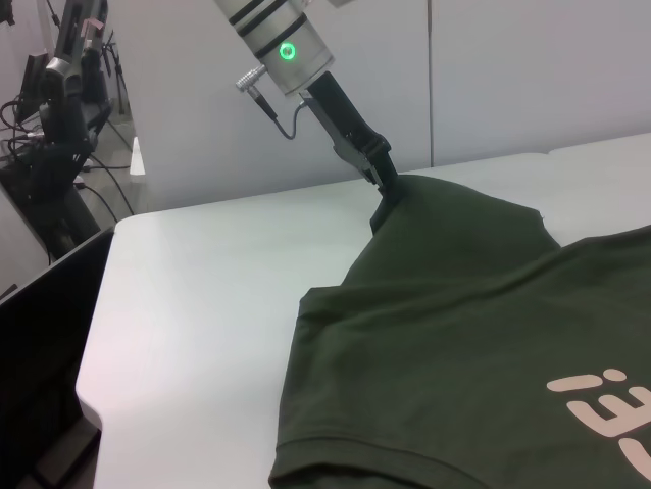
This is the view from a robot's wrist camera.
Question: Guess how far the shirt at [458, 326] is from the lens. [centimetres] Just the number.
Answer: 47.5

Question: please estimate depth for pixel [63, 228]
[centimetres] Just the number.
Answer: 188.5

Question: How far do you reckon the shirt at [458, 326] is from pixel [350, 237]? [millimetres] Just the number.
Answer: 231

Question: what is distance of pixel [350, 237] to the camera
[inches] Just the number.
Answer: 26.8

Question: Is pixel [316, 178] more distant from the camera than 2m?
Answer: No

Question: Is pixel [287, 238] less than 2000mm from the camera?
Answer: Yes

